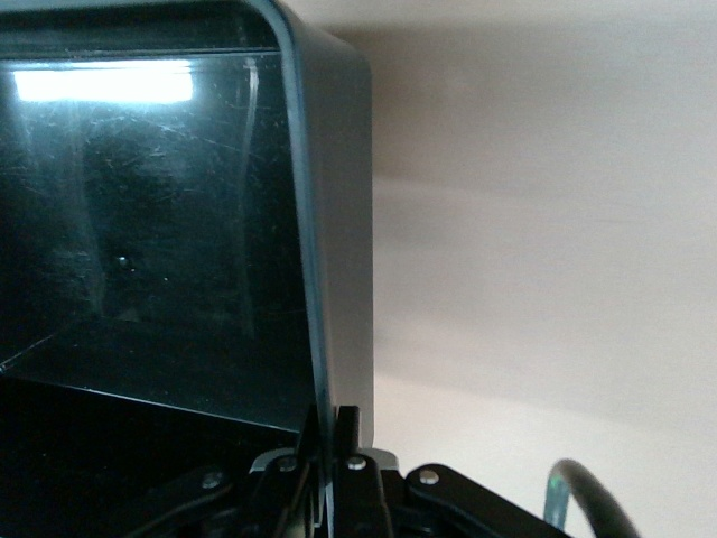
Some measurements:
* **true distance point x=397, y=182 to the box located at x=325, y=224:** 16 centimeters
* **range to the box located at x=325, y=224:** 12 centimeters
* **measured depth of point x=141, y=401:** 30 centimeters
